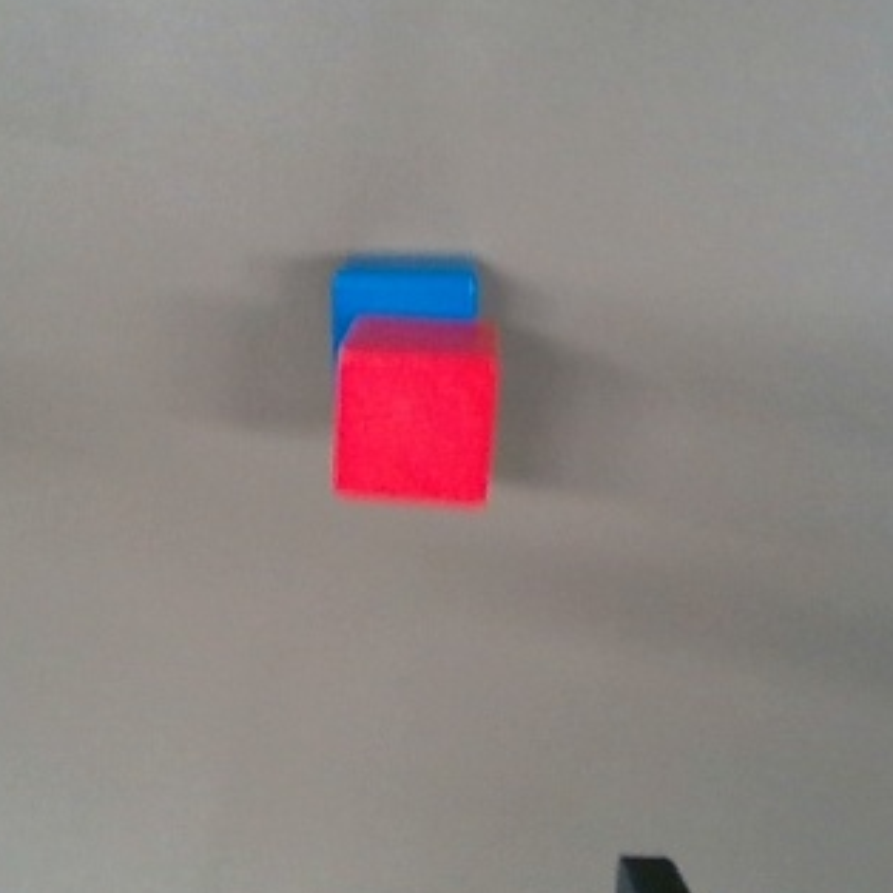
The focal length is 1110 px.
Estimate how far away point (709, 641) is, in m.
0.46
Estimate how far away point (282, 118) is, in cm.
40.3
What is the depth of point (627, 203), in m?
0.40
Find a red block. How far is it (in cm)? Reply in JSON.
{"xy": [416, 413], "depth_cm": 33.5}
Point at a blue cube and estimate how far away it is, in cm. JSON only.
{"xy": [405, 291], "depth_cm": 37.6}
